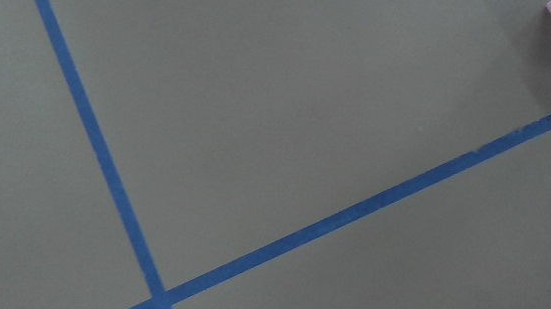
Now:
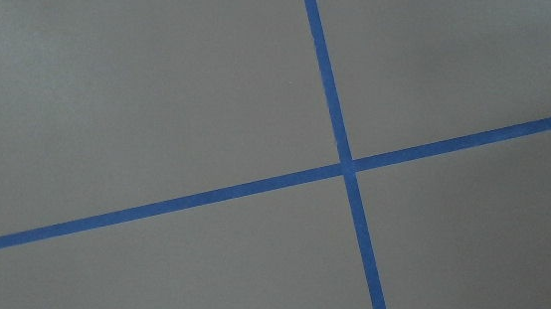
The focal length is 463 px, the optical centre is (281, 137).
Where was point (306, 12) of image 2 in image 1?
[82, 124]
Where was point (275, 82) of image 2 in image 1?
[59, 216]
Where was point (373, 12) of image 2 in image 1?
[159, 109]
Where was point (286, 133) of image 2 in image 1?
[83, 275]
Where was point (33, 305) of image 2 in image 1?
out of view
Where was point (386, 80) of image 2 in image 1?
[188, 188]
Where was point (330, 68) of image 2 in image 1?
[121, 185]
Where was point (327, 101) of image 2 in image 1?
[124, 227]
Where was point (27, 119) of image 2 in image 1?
out of view
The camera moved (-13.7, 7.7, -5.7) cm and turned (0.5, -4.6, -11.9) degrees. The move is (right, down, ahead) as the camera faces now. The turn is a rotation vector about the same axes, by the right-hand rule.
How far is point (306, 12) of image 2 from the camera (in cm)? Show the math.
Same point in image 1: (82, 124)
Lens distortion: small
Corrected for the turn = (82, 124) rotated by (-0.5, 4.6, 11.9) degrees = (131, 93)
Parallax in x = 131 − 306 = -175 px
Pixels from centre = 131 − 281 = -150 px
Depth = (focal length × move right − pixels from centre × move ahead) ÷ parallax = (463 × (-13.7) − (-150) × (-5.7)) ÷ (-175) = (-6343.1 − 855) ÷ (-175) = -7198.1 ÷ (-175) = 41.1 cm
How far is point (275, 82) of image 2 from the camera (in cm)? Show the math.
Same point in image 1: (59, 216)
Lens distortion: small
Corrected for the turn = (59, 216) rotated by (-0.5, 4.6, 11.9) degrees = (91, 175)
Parallax in x = 91 − 275 = -184 px
Pixels from centre = 91 − 281 = -190 px
Depth = (focal length × move right − pixels from centre × move ahead) ÷ parallax = (463 × (-13.7) − (-190) × (-5.7)) ÷ (-184) = (-6343.1 − 1083) ÷ (-184) = -7426.1 ÷ (-184) = 40.4 cm
